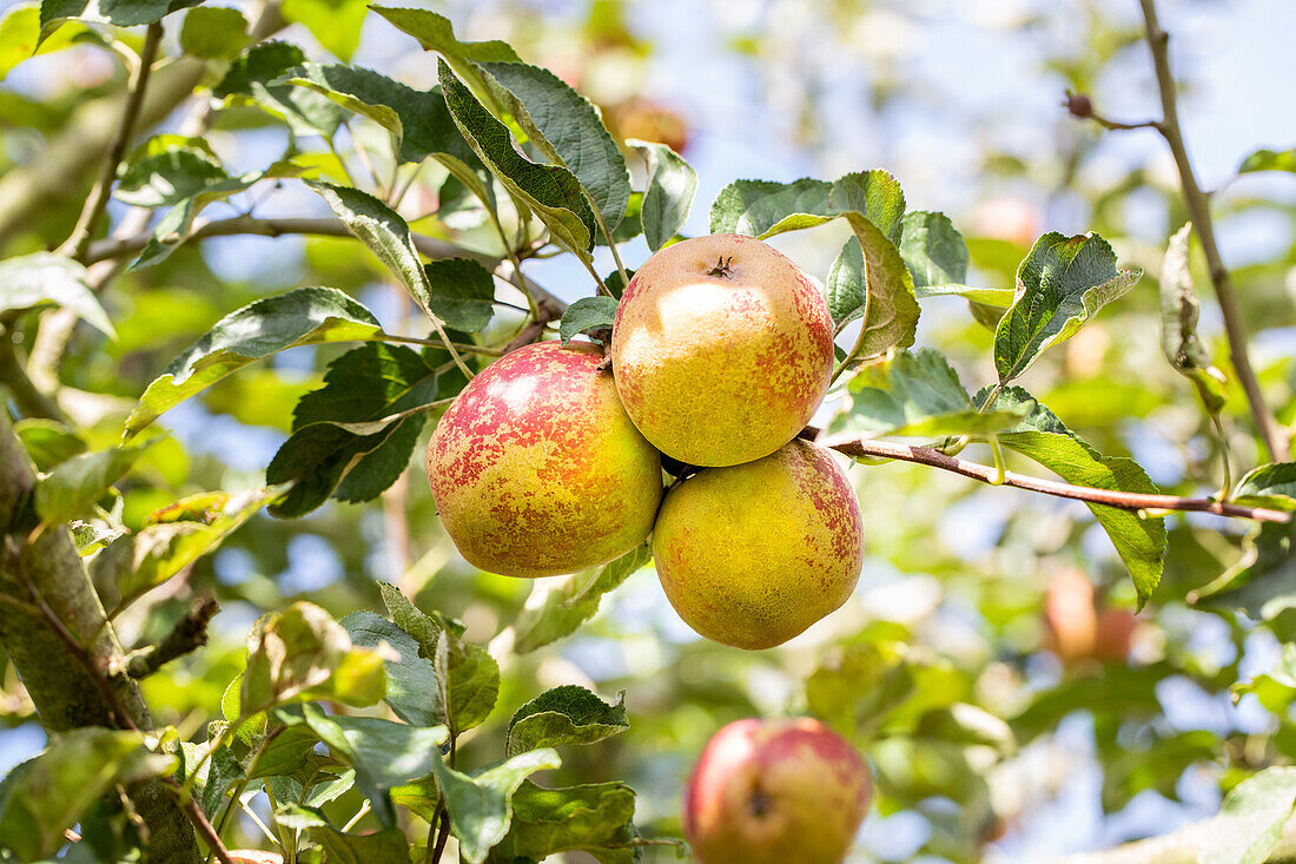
Q: How far away does the ripe apple at (543,465) sit from the point where this was shot? No need to be exact.
A: 0.47 metres
Q: is the green leaf at (255,343) further away than 0.81 metres from cam
A: no
Q: Along the viewing direction, how far away is the apple cluster at (685,407)? No need to be exact.
A: 0.46 metres
Q: Is the spot at (777,342) further back in the scene than the spot at (190,153)?
A: no
